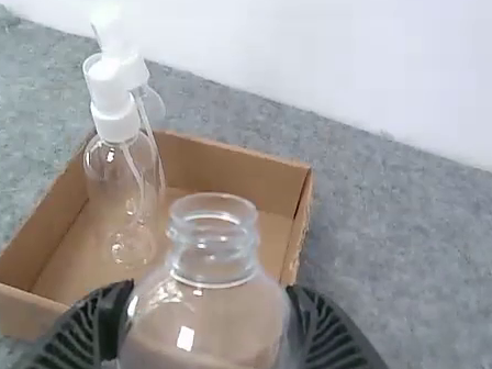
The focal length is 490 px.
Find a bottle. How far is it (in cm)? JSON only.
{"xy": [120, 158], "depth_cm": 27.2}
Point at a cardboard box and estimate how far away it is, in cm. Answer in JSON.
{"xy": [52, 265], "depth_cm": 32.9}
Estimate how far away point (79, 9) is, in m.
0.510
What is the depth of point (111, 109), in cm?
24.3
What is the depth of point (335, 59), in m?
0.438
